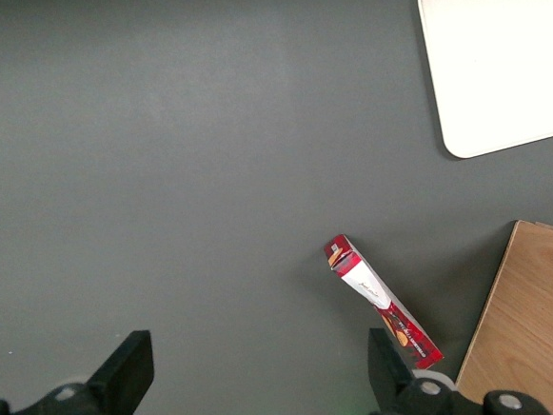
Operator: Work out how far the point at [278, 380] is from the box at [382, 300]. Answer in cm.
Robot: 27.4 cm
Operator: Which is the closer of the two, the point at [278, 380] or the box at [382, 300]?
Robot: the box at [382, 300]
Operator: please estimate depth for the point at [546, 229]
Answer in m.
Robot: 0.496 m
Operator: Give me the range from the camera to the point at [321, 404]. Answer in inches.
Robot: 25.8 in
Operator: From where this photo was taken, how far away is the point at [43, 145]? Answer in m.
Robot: 0.594 m
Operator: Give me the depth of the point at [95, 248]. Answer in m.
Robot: 0.621 m
